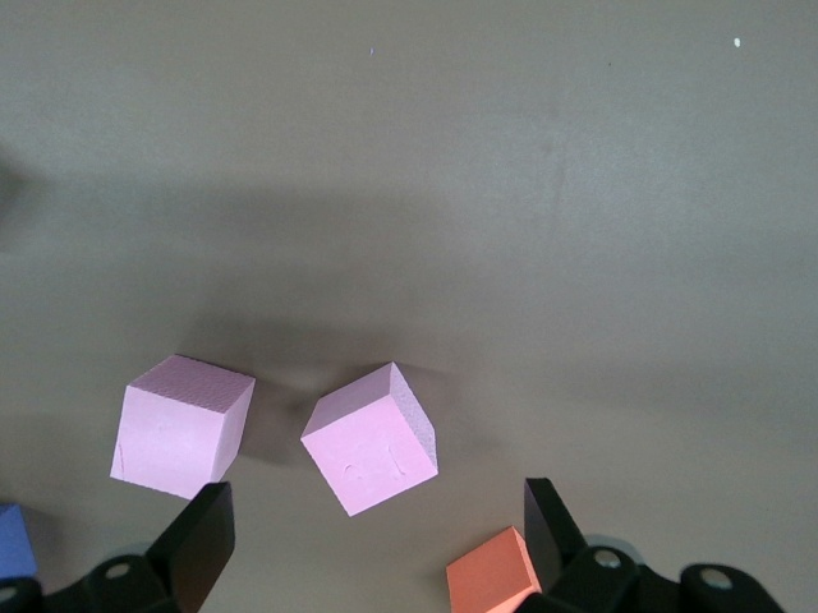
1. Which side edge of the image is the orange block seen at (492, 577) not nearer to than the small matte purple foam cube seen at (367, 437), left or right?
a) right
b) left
b)
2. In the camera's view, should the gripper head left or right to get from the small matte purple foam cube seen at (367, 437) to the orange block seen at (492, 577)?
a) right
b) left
a)
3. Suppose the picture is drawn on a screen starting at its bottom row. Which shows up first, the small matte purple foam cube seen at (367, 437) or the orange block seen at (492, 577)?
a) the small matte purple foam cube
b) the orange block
b)
